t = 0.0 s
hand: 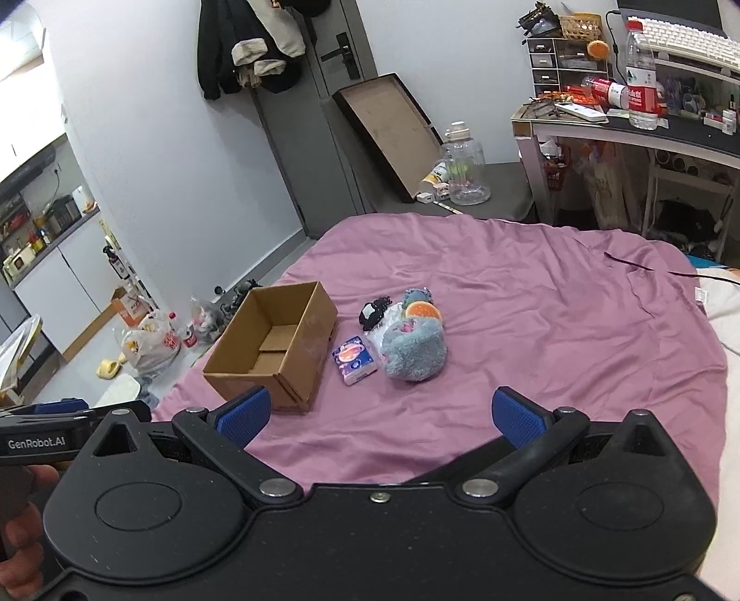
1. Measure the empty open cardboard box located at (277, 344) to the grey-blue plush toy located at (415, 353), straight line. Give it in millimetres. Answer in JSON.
{"answer_mm": 281}
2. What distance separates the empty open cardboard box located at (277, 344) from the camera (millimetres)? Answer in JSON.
{"answer_mm": 590}
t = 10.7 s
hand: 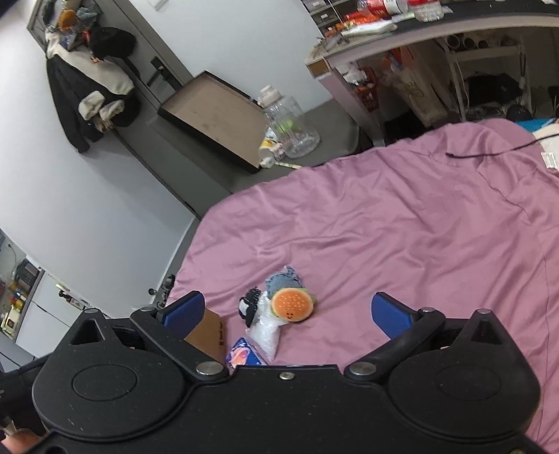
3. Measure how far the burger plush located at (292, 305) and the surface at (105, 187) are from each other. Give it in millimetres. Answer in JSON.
{"answer_mm": 1432}
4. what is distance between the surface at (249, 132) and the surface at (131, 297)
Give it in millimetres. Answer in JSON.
{"answer_mm": 1151}
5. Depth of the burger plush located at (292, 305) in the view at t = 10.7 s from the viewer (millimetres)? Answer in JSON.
{"answer_mm": 346}
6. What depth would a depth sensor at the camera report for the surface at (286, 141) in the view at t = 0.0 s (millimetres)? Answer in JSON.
{"answer_mm": 1552}
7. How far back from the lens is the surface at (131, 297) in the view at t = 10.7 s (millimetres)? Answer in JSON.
{"answer_mm": 1302}
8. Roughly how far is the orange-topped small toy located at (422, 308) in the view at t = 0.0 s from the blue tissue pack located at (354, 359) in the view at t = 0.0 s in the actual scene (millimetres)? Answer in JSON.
{"answer_mm": 123}
